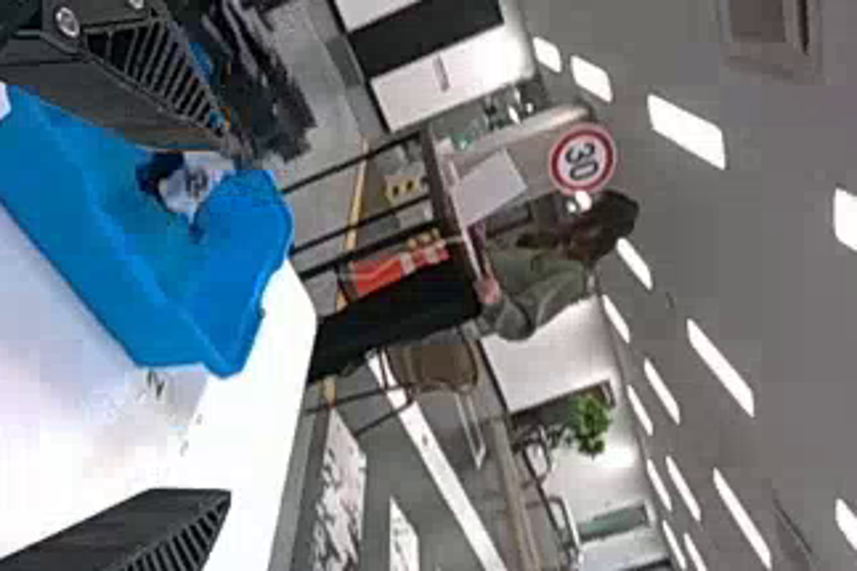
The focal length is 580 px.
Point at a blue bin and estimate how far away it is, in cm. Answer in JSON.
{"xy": [184, 317], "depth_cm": 40.2}
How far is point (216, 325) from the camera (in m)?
0.496
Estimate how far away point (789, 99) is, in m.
2.893
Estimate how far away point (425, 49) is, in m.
6.687
